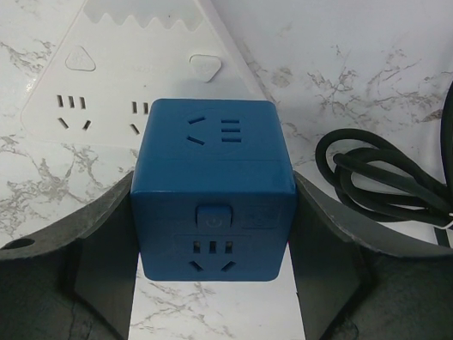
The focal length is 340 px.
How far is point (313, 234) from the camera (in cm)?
10.4
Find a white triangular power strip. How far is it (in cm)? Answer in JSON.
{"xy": [147, 39], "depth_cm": 16.7}
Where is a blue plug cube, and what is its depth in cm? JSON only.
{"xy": [214, 199], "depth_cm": 11.8}
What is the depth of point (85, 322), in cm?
8.3
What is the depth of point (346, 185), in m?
0.210
